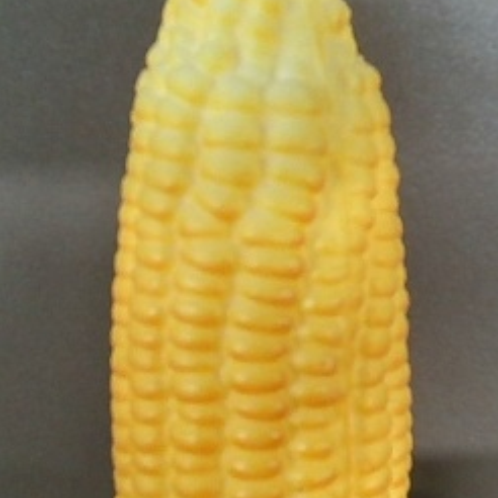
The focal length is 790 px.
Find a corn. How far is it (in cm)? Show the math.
Location: (262, 397)
Opposite edges: (116, 278), (403, 278)
Apparent size = 403 - 116 = 287 px
True size: about 4.2 cm
Depth = focal length * true size / apparent size = 790 * 4.2 / 287 = 11.6 cm
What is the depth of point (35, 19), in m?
0.127
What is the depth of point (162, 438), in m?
0.112
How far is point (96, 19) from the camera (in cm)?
12.7
